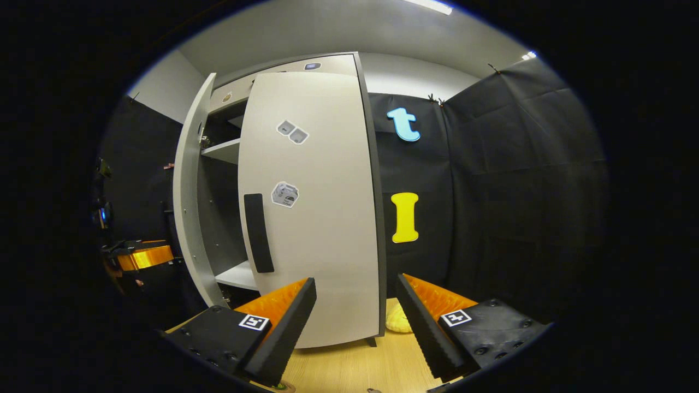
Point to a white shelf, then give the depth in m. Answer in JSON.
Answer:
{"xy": [224, 150], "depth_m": 0.396}

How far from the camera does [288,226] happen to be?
331 mm

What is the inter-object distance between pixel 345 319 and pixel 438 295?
1.260ft

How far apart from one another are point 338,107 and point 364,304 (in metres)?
0.535

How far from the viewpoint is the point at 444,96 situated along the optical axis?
1.031 m

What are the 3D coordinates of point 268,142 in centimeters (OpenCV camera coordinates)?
(-17.4, -14.1, 32.4)

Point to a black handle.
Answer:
[257, 231]

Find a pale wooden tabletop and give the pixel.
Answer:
[349,360]

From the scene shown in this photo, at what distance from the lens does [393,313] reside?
22.20 inches

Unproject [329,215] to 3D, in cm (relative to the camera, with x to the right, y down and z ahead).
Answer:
(-4.3, 3.3, 34.1)

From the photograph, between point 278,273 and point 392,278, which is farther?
point 392,278

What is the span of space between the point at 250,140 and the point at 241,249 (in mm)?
476

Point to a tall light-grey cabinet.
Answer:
(306, 66)

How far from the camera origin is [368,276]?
353mm

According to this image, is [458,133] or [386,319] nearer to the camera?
[386,319]

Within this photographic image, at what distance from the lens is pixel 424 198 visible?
1.000 meters

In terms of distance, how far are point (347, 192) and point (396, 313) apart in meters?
0.602

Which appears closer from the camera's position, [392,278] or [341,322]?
[341,322]

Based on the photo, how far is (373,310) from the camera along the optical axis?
1.179ft

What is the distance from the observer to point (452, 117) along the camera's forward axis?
2.999ft

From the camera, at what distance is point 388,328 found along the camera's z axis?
51.6cm
